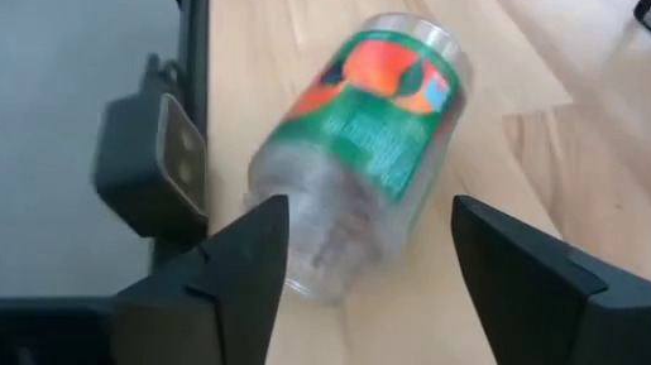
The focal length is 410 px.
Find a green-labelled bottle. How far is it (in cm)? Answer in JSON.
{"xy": [367, 149], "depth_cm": 13.7}
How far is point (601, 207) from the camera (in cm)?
17.8
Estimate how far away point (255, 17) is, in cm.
29.0
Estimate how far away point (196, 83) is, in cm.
24.9
